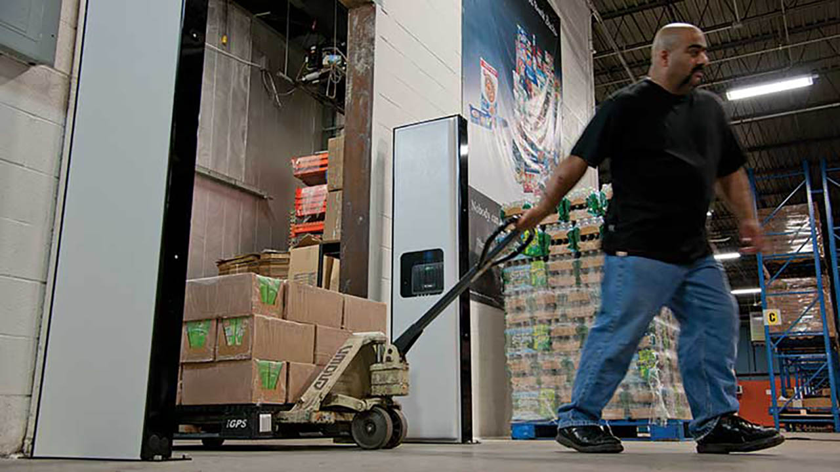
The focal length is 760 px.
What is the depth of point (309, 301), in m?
4.270
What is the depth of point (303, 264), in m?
5.961
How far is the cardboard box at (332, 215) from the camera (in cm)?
589.8
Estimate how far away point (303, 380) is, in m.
4.008
